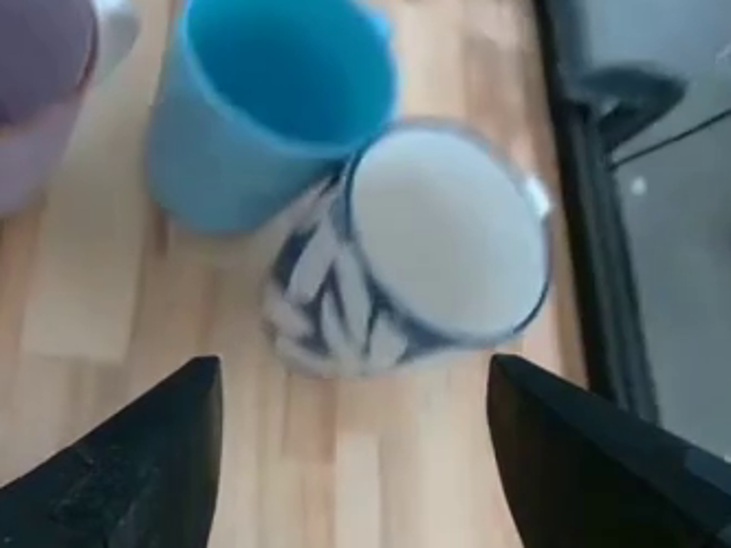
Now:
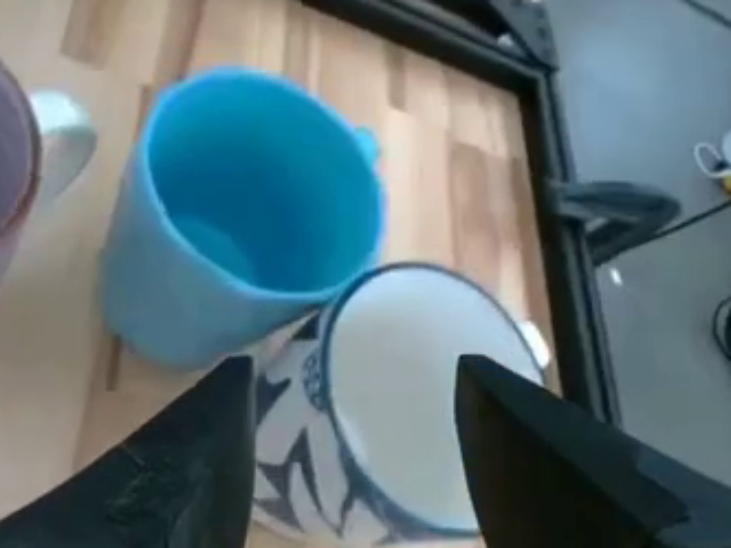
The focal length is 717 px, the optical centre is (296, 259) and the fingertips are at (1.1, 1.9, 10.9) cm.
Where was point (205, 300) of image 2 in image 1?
[241, 159]
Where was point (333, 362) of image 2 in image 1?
[356, 204]
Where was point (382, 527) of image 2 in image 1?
[404, 341]
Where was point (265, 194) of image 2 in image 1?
[290, 72]
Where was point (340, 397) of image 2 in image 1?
[364, 231]
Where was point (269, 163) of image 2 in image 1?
[292, 37]
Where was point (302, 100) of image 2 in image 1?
out of view
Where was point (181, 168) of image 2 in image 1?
[216, 40]
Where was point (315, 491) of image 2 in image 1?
[344, 317]
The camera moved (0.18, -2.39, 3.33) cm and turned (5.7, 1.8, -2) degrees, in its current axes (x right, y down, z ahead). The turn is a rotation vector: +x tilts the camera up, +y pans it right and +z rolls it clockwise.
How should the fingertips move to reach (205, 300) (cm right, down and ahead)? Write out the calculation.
In image 1: (241, 159)
Lens distortion: small
Corrected for the turn = (241, 159) rotated by (-5.7, -1.8, 2) degrees = (221, 229)
Shift in y = 229 - 300 = -71 px
Pixels from centre = 229 - 259 = -30 px
Depth = (focal length * move down - pixels from centre * move ahead) / shift = (717 * (-2.39) - (-30) * 3.33) / (-71) = (-1713.63 - (-99.9)) / (-71) = -1613.73 / (-71) = 22.7 cm
Right of the camera = (x - centre x) * depth / focal length = (205 - 296) * 22.7 / 717 = -2.9 cm
Down from the camera = (y - centre y) * depth / focal length = (300 - 259) * 22.7 / 717 = 1.3 cm
From the fingertips = (right, down, depth) - fingertips = (-2.9, 1.3, 22.7) - (1.1, 1.9, 10.9) = (-4.0, -0.6, 11.8) cm
Between the fingers? no
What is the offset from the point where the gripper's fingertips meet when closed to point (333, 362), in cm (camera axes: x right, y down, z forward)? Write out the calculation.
In image 1: (356, 204)
Lens distortion: small
Corrected for the turn = (356, 204) rotated by (-5.7, -1.8, 2) degrees = (334, 277)
Shift in y = 277 - 362 = -85 px
Pixels from centre = 277 - 259 = 18 px
Depth = (focal length * move down - pixels from centre * move ahead) / shift = (717 * (-2.39) - 18 * 3.33) / (-85) = (-1713.63 - 59.94) / (-85) = -1773.57 / (-85) = 20.9 cm
Right of the camera = (x - centre x) * depth / focal length = (333 - 296) * 20.9 / 717 = 1.1 cm
Down from the camera = (y - centre y) * depth / focal length = (362 - 259) * 20.9 / 717 = 3.0 cm
From the fingertips = (right, down, depth) - fingertips = (1.1, 3.0, 20.9) - (1.1, 1.9, 10.9) = (0.0, 1.1, 10.0) cm
Between the fingers? no
